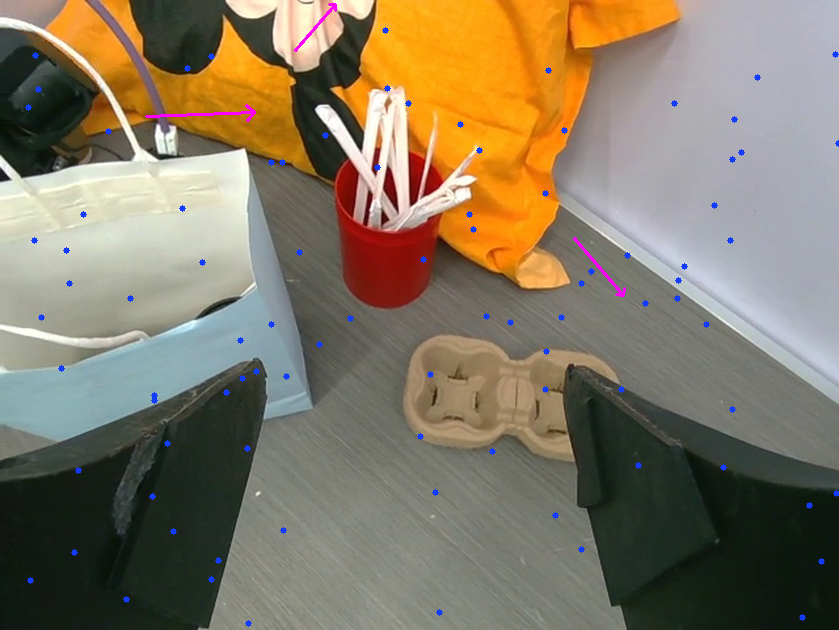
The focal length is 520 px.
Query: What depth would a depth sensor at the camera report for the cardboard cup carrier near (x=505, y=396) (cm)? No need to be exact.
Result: 50
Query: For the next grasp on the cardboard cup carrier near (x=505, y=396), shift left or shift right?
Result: right
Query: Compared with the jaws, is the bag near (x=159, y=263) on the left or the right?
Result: left
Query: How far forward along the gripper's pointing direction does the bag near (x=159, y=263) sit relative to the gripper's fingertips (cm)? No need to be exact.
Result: 23
